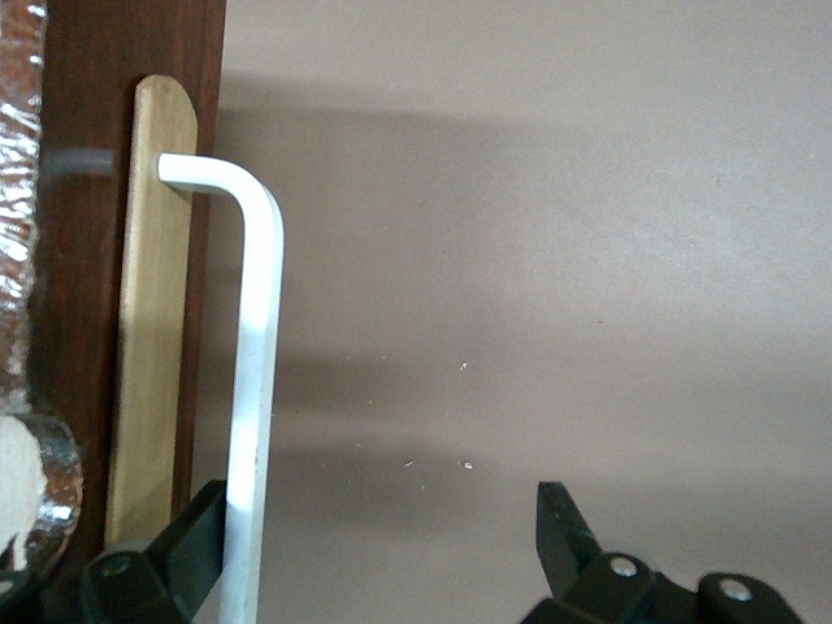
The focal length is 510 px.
<question>Aligning with the handle near (254, 391). Lateral correction? Vertical correction? In inches, please.</question>
<answer>1.3 inches left, 1.8 inches up.</answer>
